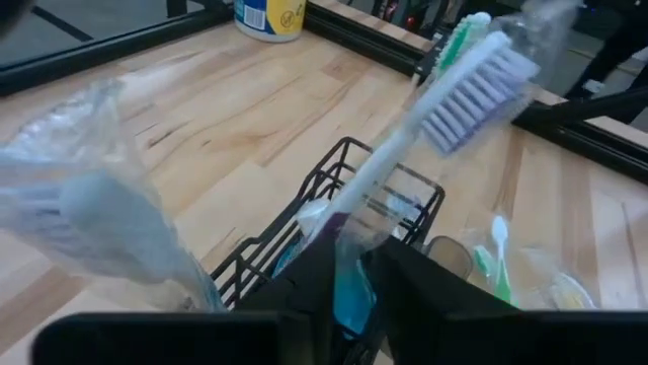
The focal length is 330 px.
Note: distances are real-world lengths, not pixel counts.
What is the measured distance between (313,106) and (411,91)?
0.172 metres

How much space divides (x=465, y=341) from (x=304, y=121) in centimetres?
35.8

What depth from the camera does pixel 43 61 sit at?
0.342 m

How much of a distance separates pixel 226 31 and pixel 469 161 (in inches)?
15.91

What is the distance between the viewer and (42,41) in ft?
6.232

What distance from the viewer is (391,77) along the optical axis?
0.515 m

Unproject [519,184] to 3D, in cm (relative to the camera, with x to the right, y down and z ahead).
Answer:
(23.4, -0.2, 39.4)

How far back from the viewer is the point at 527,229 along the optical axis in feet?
1.120

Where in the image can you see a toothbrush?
(461, 86)

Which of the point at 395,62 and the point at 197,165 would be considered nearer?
the point at 197,165

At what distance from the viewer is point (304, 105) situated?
0.412 m

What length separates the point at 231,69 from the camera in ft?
1.426

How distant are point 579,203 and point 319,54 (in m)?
0.411

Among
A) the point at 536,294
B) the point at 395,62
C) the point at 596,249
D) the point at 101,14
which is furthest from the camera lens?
the point at 101,14

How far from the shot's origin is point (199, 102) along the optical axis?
1.225 feet

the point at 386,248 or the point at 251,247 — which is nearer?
the point at 386,248

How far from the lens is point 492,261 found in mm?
300

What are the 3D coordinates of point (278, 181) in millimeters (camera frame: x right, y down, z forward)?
(-45, -4, 316)
